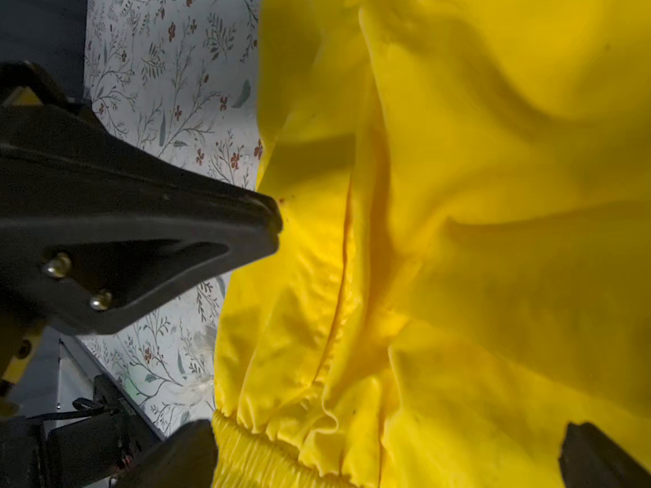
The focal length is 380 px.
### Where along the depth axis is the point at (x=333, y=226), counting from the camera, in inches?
7.3

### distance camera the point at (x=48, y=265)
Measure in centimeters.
12.7

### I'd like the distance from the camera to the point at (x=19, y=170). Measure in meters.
0.125

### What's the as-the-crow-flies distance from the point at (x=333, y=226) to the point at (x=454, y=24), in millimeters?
99

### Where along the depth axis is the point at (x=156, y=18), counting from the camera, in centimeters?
43.8

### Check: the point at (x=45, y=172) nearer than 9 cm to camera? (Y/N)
N

